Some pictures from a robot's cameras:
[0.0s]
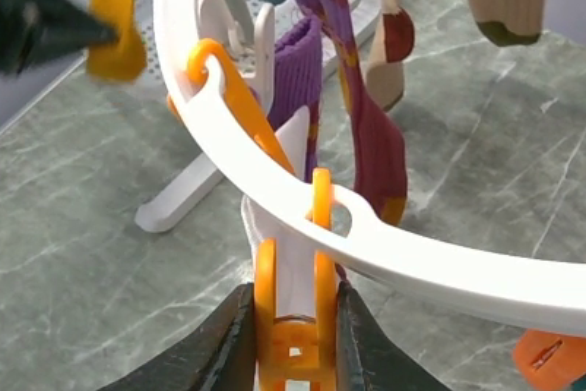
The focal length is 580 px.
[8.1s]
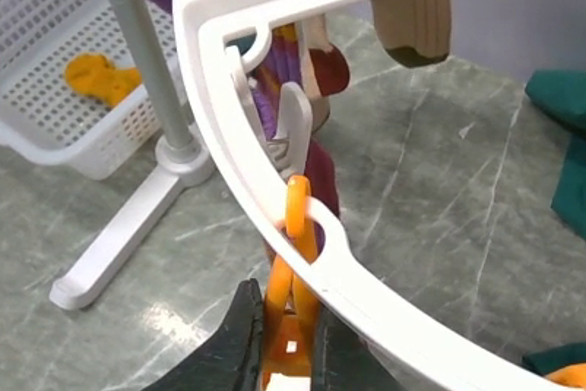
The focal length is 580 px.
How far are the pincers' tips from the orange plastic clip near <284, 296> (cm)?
around 2.4 centimetres
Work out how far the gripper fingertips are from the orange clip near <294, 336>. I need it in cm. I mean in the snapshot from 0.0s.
around 1.6 centimetres
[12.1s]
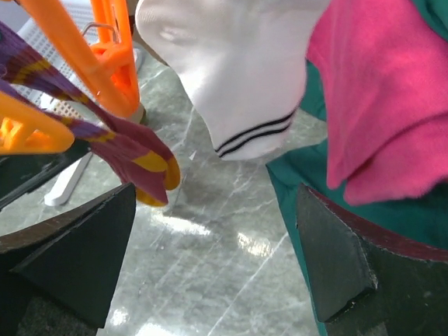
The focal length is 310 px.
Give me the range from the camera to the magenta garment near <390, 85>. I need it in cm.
around 18.2 centimetres
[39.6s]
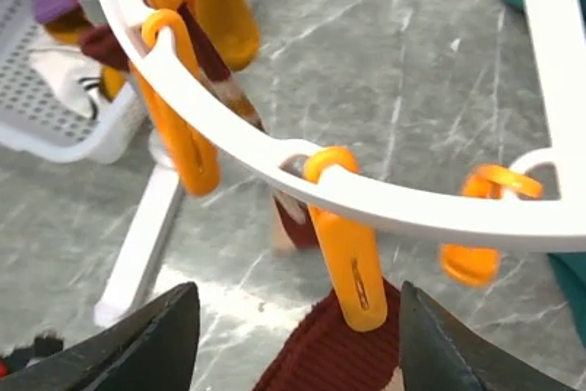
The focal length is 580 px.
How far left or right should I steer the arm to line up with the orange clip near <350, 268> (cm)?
right 1.5 centimetres
